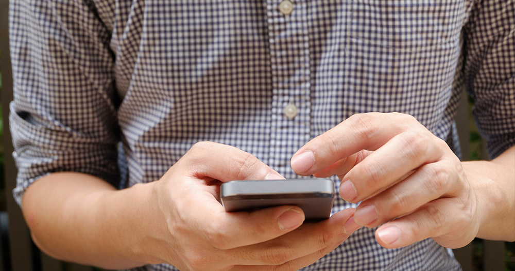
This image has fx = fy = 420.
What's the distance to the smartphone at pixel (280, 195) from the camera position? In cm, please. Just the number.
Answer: 21.8
